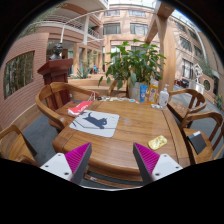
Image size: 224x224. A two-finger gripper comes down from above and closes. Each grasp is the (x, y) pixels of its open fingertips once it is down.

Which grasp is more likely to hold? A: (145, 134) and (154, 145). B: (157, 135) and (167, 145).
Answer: B

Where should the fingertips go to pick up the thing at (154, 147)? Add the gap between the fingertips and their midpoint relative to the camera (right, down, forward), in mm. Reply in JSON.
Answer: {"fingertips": [[153, 138], [162, 148]], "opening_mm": 74, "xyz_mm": [214, 149, 353]}

